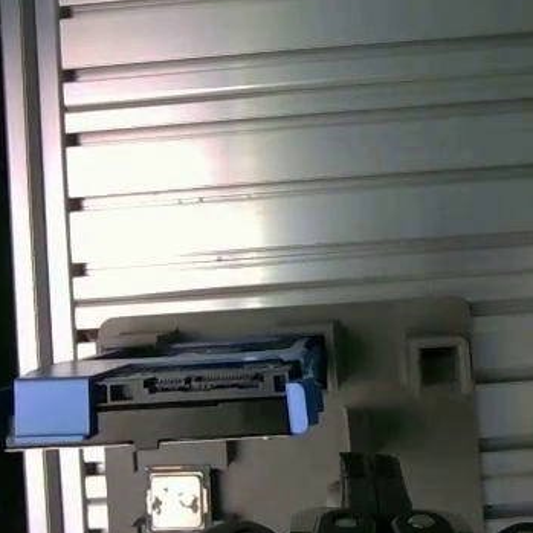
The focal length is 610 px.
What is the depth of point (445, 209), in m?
0.360
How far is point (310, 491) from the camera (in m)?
0.349
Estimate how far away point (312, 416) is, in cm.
19.6
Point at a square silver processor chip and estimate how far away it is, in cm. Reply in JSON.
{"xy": [179, 492], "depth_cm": 33.8}
